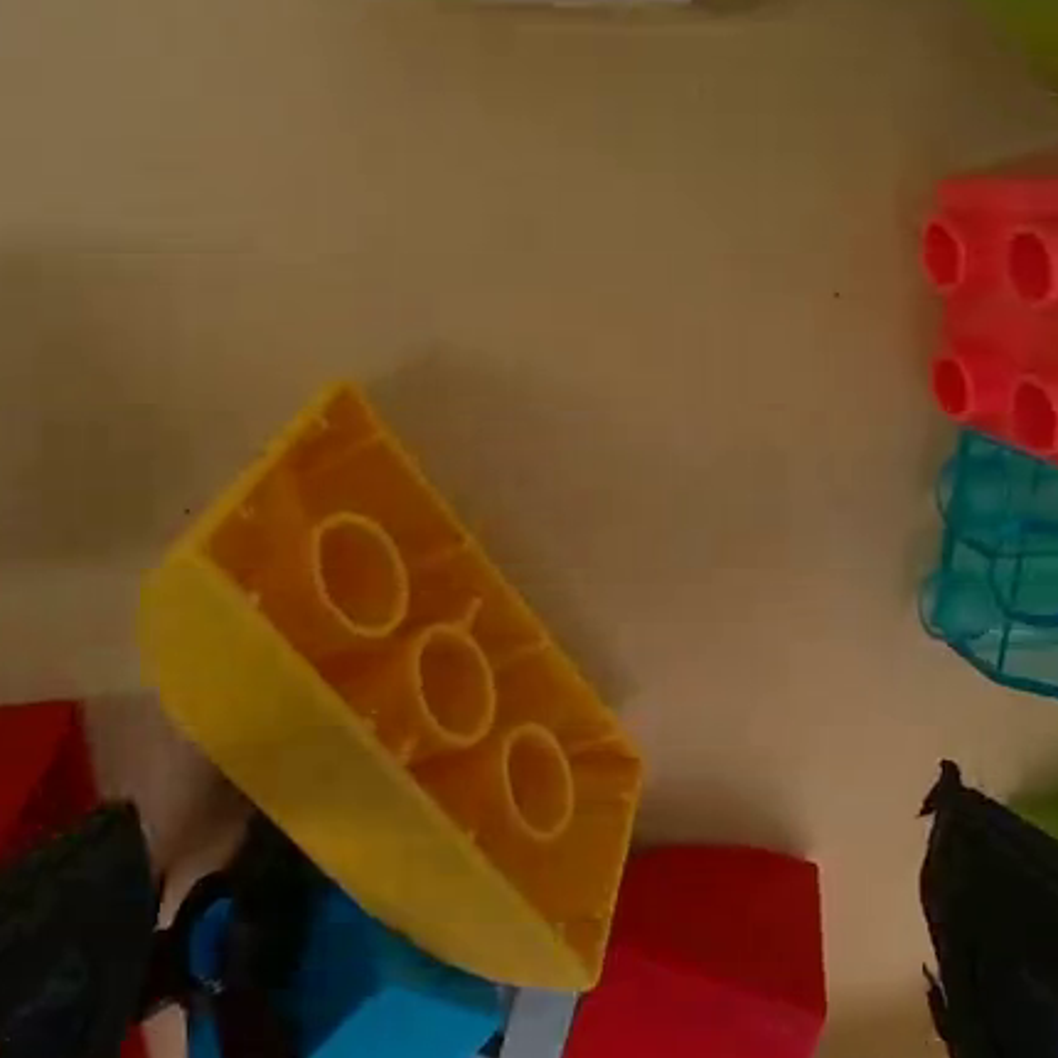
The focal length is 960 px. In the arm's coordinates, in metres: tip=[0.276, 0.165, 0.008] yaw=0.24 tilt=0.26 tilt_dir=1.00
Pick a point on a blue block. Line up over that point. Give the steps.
Blue block: pixel (385, 1012)
Going straight down, the gripper lands at: (522, 792)
Gap right in the picture: about -0.016 m
Gap up in the picture: about -0.022 m
Picture right, in the arm's axes = (cos(yaw), sin(yaw)) = (cos(0.24), sin(0.24)) = (0.971, 0.238)
Picture up, in the arm's axes = (-sin(yaw), cos(yaw)) = (-0.238, 0.971)
Move = gap right * picture right + gap up * picture up = -0.016 * (0.971, 0.238) + (-0.022) * (-0.238, 0.971) = (-0.010, -0.025) m
Goal = tip + move = (0.276, 0.165) + (-0.010, -0.025) = (0.266, 0.140) m
Length of the move = sqrt((-0.010)^2 + (-0.025)^2) = 0.027 m
Lined up before the move (within 0.02 m)? 0.027 >= 0.02, so no
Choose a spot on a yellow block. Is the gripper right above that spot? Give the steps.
Yellow block: pixel (335, 643)
Going straight down, the gripper lands at: (522, 792)
Gap right in the picture: about -0.019 m
Gap up in the picture: about 0.019 m
Picture right, in the arm's axes = (cos(yaw), sin(yaw)) = (cos(0.24), sin(0.24)) = (0.971, 0.238)
Picture up, in the arm's axes = (-sin(yaw), cos(yaw)) = (-0.238, 0.971)
Move = gap right * picture right + gap up * picture up = -0.019 * (0.971, 0.238) + 0.019 * (-0.238, 0.971) = (-0.023, 0.014) m
Goal = tip + move = (0.276, 0.165) + (-0.023, 0.014) = (0.253, 0.179) m
Length of the move = sqrt((-0.023)^2 + 0.014^2) = 0.027 m
Lined up (within 0.02 m)? 0.027 >= 0.02, so no
